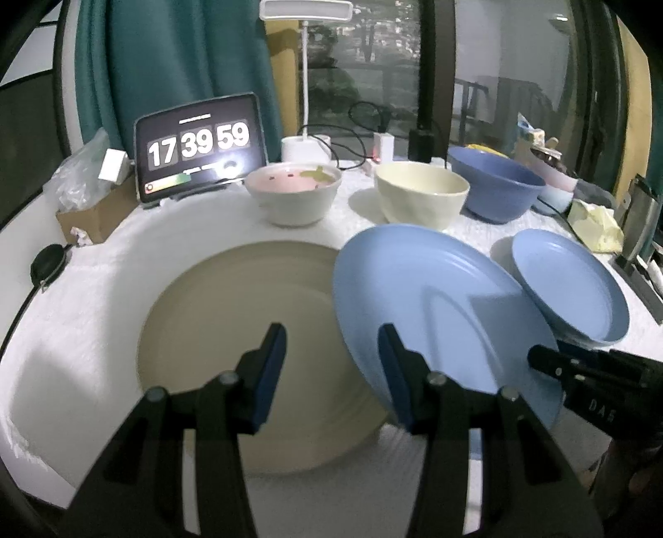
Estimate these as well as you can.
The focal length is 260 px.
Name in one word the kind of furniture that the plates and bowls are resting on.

Table

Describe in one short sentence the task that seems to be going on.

A gripper seems to be handling or stacking plates on a table.

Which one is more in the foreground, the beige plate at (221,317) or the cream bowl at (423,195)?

That's the beige plate.

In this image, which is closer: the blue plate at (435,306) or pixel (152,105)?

That would be the blue plate at (435,306).

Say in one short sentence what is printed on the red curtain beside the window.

The curtain is teal rather than red, and no print is visible on it.

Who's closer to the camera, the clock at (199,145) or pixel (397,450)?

Pixel (397,450) is nearer.

